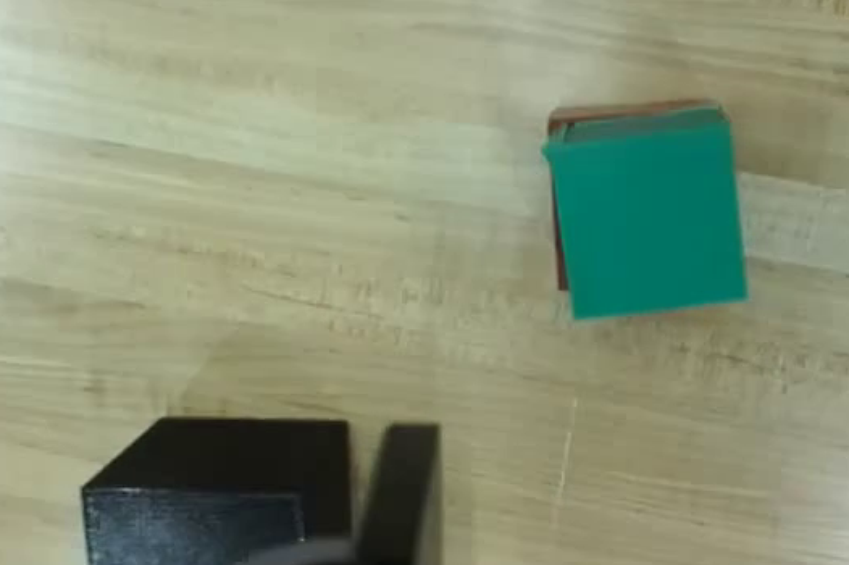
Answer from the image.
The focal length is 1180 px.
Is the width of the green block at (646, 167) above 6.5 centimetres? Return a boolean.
False
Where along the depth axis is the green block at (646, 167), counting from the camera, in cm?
31.5
